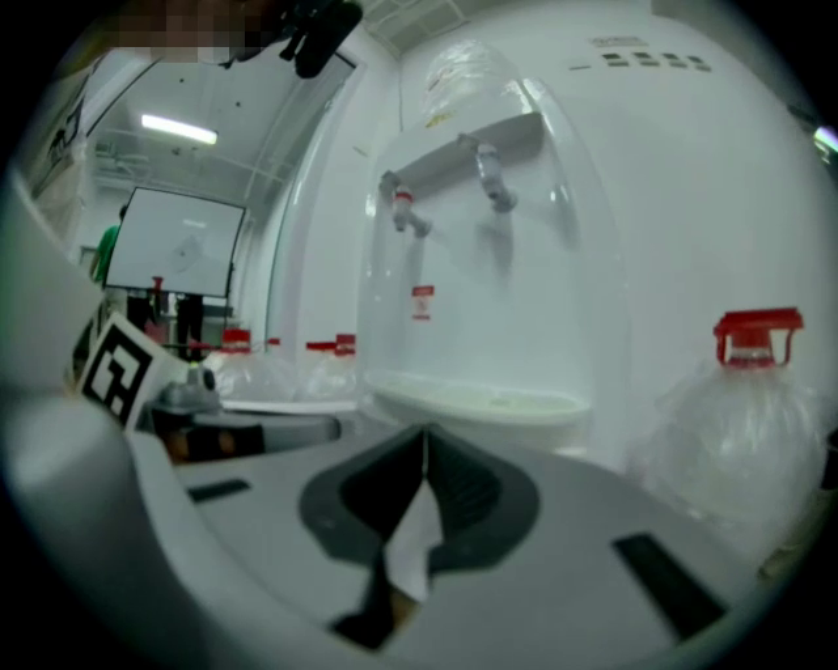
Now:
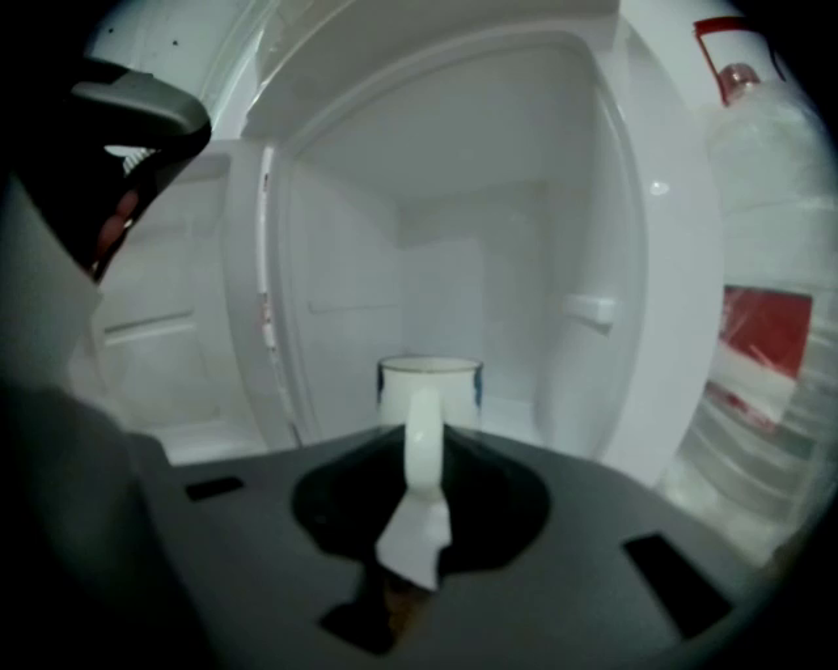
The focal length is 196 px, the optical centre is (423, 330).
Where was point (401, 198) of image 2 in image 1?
hidden
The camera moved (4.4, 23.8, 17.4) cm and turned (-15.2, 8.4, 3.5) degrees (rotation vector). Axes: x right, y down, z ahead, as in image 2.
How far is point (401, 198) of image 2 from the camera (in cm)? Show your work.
Match in image 1: hidden, so can't triangulate
Estimated depth ≈ 24.3 cm
